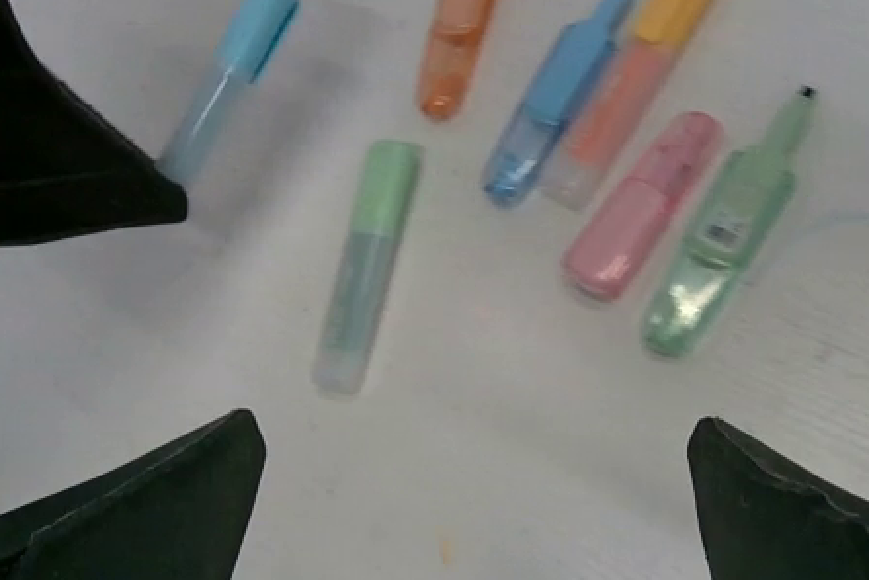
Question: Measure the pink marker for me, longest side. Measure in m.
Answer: 0.086 m.

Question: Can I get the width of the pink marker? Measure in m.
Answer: 0.025 m.

